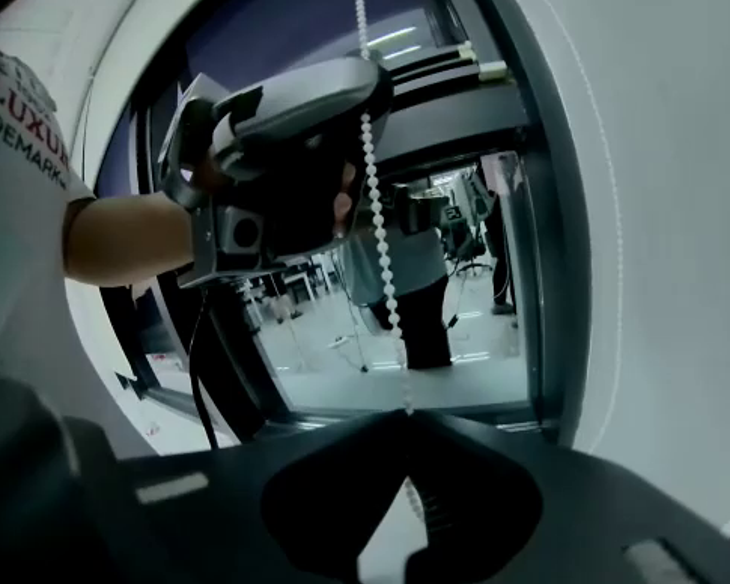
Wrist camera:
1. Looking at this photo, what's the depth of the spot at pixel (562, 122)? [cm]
14.8
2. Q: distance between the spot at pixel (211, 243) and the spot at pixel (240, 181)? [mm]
46
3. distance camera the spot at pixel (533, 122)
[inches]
7.2
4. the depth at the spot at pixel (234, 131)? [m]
0.110
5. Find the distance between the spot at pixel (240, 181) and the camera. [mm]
147
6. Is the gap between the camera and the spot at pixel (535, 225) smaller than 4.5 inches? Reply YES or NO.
NO
